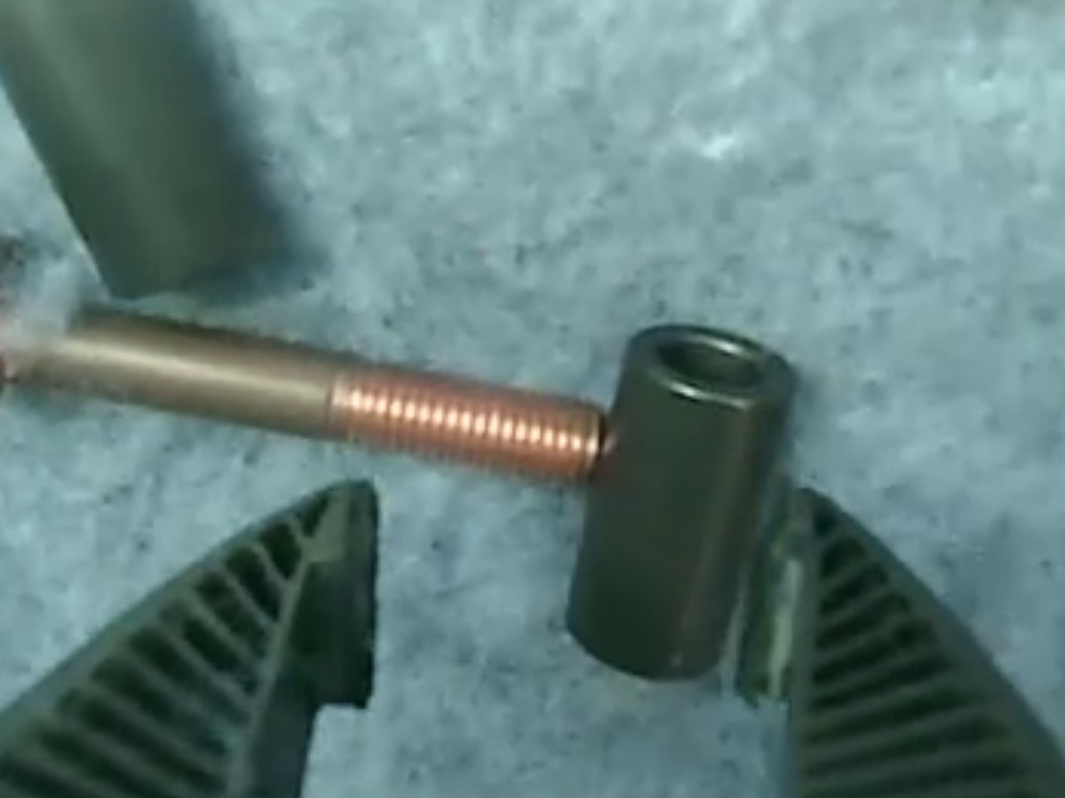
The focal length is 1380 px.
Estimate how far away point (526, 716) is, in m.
0.167
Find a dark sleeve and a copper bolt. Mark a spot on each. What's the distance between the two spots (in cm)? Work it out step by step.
Dark sleeve: pixel (685, 498), depth ~ 13.8 cm
Copper bolt: pixel (299, 385), depth ~ 14.7 cm
Difference across the image ~ 4.1 cm
Depth difference = 14.7 - 13.8 = 0.9 cm
Distance = sqrt(difference across the image**2 + depth difference**2) = sqrt(4.1**2 + 0.9**2) = 4.2 cm
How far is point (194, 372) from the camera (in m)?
0.146
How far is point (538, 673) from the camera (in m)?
0.164
